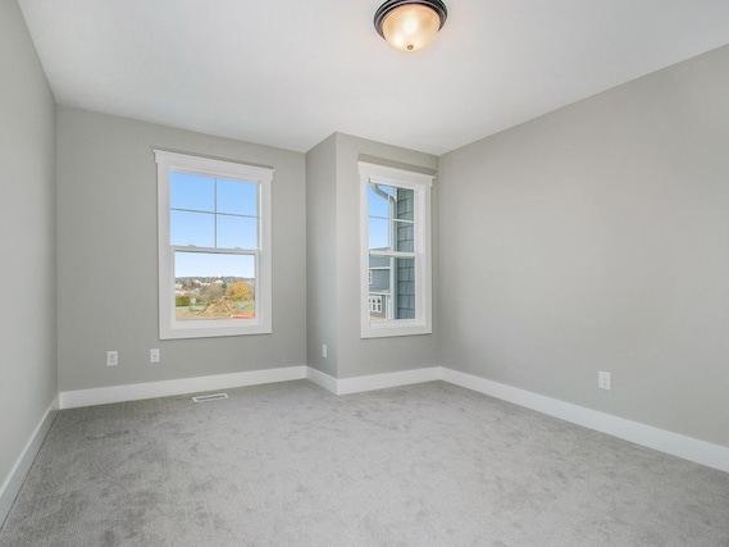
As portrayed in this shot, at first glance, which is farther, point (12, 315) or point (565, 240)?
point (565, 240)

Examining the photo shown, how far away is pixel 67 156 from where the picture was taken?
3.31 meters

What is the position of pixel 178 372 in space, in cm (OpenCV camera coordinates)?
(-171, 91, 375)

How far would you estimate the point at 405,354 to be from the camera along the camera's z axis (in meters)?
4.28

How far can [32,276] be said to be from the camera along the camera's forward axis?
247 centimetres

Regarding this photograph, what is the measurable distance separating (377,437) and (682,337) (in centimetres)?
204

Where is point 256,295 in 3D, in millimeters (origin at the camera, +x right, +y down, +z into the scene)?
(-1122, 227, 4249)

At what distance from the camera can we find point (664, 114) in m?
2.68

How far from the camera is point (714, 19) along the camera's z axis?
221cm

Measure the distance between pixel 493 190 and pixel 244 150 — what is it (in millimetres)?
2491

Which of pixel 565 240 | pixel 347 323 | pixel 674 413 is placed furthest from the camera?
pixel 347 323

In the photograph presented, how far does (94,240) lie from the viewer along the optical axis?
3411 mm

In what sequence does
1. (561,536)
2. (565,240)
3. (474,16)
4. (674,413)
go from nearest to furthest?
(561,536) < (474,16) < (674,413) < (565,240)

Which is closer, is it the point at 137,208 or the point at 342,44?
the point at 342,44

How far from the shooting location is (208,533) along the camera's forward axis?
1.72 m

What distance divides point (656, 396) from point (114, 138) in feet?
15.0

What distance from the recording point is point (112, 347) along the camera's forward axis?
11.4 ft

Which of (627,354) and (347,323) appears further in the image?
(347,323)

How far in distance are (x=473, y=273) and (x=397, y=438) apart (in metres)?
1.95

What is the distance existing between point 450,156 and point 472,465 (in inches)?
123

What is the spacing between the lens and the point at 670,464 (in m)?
2.44

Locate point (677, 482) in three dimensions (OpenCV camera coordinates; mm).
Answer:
(1672, 1118, 2215)

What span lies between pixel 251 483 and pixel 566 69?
3170 mm
